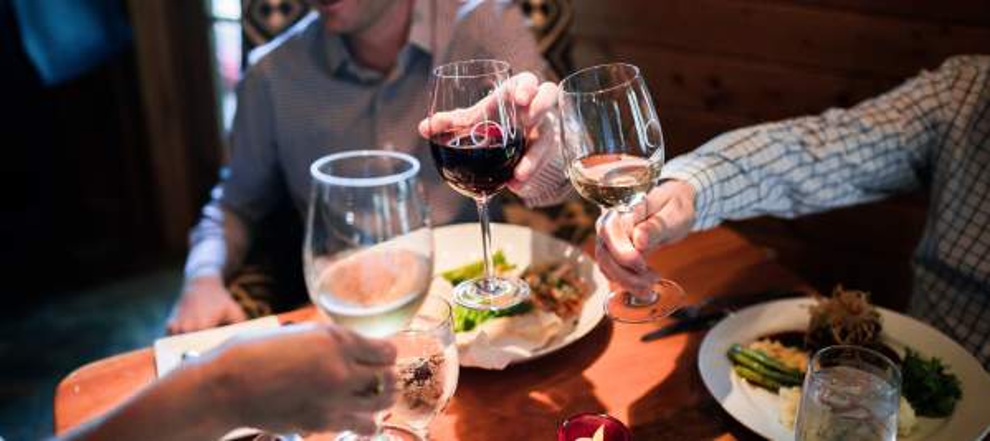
Query: Would you say the white plate near x=523, y=258 is behind the clear drinking glass near x=615, y=162, depth-wise, from the camera's view?
[A] No [B] Yes
Result: [B] Yes
Query: what depth is the food on plate near x=843, y=329 at
[A] 0.7 m [B] 2.0 m [C] 1.2 m [D] 0.4 m
Result: [C] 1.2 m
Query: How far are the clear drinking glass near x=615, y=162 and the white plate near x=523, y=258 from each other?
[A] 0.2 m [B] 0.3 m
Result: [B] 0.3 m
Query: Estimate the camera's range to the plate of food near x=533, y=317.
[A] 0.8 m [B] 1.2 m
Result: [B] 1.2 m
Query: Give the depth of pixel x=620, y=344 relative to the camera.
[A] 4.3 m [B] 1.2 m [C] 1.9 m [D] 2.8 m
Result: [B] 1.2 m
Query: Find the depth of pixel x=582, y=174.
[A] 2.2 m [B] 1.1 m
Result: [B] 1.1 m
